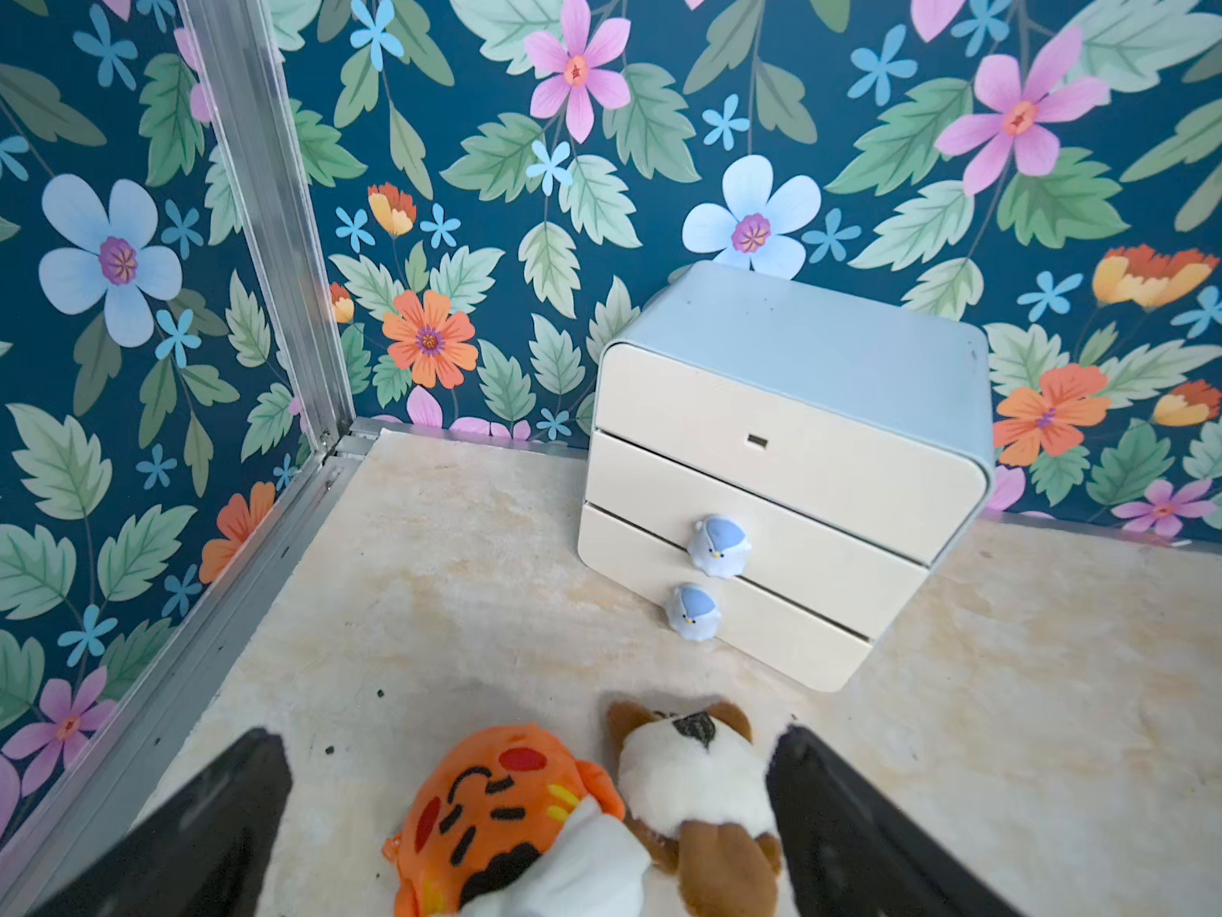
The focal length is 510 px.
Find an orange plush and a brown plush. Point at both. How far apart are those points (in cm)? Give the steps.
Orange plush: at (506, 788), depth ≈ 21.0 cm
Brown plush: at (725, 867), depth ≈ 20.9 cm
Offset across the image ≈ 9.5 cm
Depth offset = 21.0 - 20.9 = 0.1 cm
Distance = sqrt(offset across the image^2 + depth offset^2) = sqrt(9.5^2 + 0.1^2) = 9.5 cm
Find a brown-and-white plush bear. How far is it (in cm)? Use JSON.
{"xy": [690, 775], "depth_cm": 23.4}
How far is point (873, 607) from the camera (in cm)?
25.4
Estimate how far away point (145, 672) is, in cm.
35.1
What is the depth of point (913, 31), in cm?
28.5
